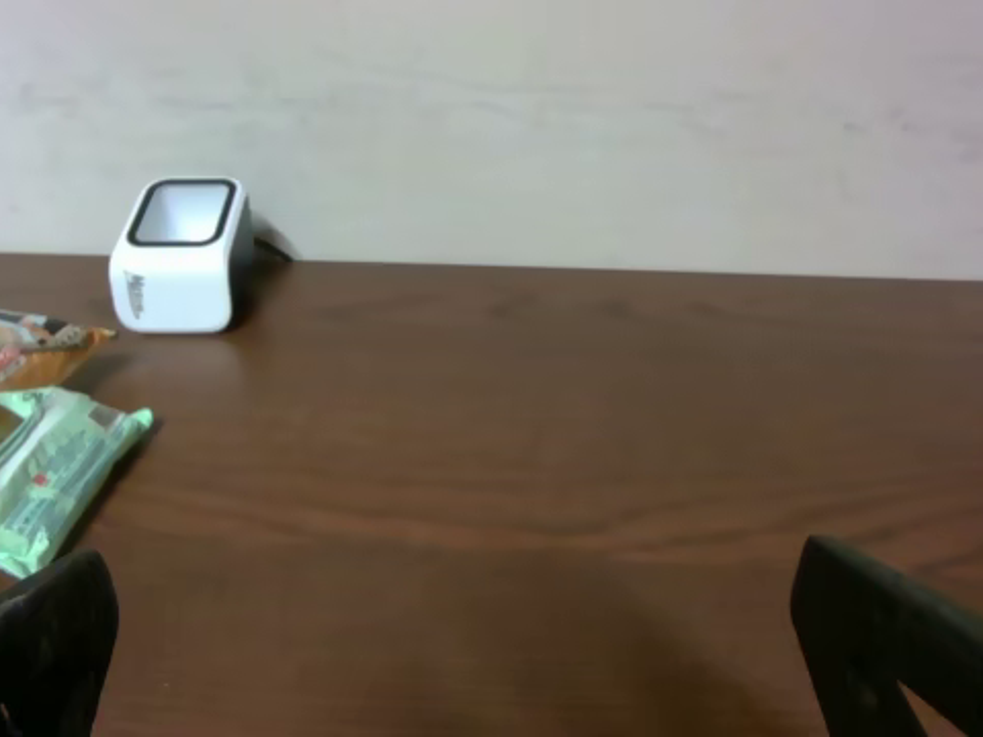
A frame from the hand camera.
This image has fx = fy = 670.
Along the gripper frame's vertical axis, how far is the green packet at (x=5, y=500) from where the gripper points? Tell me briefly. The gripper should go 10.9 centimetres down.
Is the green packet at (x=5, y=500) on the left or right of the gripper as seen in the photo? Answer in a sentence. Aligning the TCP with the green packet at (x=5, y=500) requires a shift to the left.
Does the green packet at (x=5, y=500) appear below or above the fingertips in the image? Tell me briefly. The green packet at (x=5, y=500) appears above the fingertips in the image.
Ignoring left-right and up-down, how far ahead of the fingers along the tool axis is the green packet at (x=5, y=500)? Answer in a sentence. The forward distance from the fingertips along the gripper's axis to the green packet at (x=5, y=500) is 17.4 centimetres.
